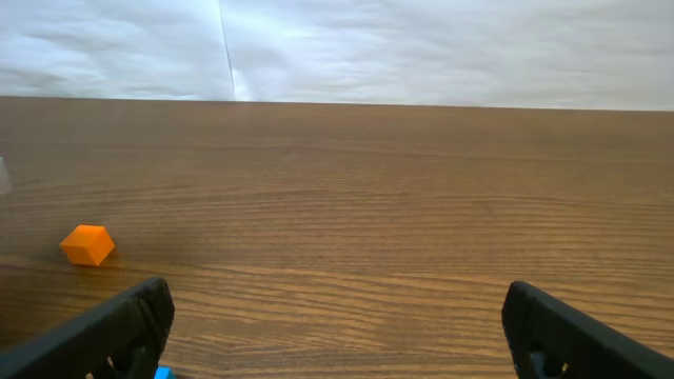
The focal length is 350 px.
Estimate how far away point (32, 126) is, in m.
0.555
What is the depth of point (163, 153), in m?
0.487
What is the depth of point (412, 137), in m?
0.517
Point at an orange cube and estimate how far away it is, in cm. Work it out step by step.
Location: (87, 245)
Edge pixels: (72, 261), (105, 228)
Size in the image = √((105 − 72)² + (261 − 228)²) = 47 px
Actual size ≈ 4.0 cm
Distance = focal length × actual size / size in the image = 350 × 4.0 / 47 = 29.8 cm
